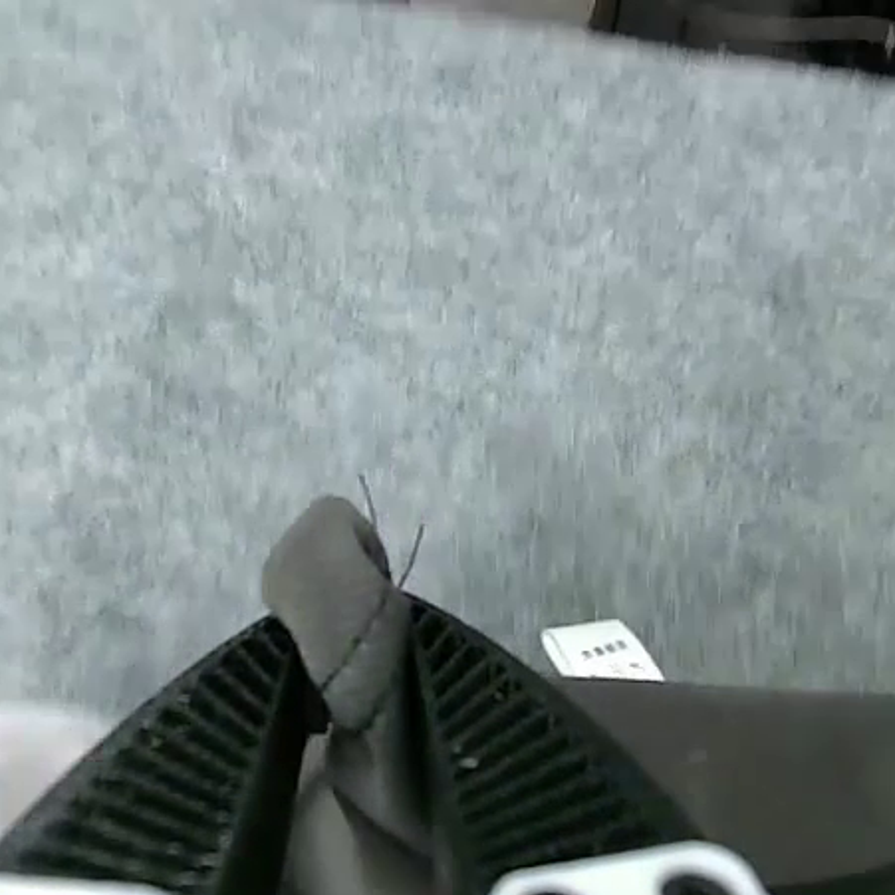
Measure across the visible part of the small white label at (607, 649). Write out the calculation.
Physical size: about 2.2 cm
Endpoints: (542, 646), (647, 651)
Size in pixels = sqrt((647 - 542)^2 + (651 - 646)^2) = 105 px
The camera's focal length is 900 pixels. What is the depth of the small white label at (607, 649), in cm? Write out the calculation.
Depth = focal length * physical size / size in pixels = 900 * 2.2 / 105 = 18.9 cm
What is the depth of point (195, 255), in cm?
21.8
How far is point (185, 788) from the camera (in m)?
0.092
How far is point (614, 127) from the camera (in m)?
0.228
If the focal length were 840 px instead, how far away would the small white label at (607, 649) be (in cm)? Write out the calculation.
Depth = focal length * physical size / size in pixels = 840 * 2.2 / 105 = 17.6 cm
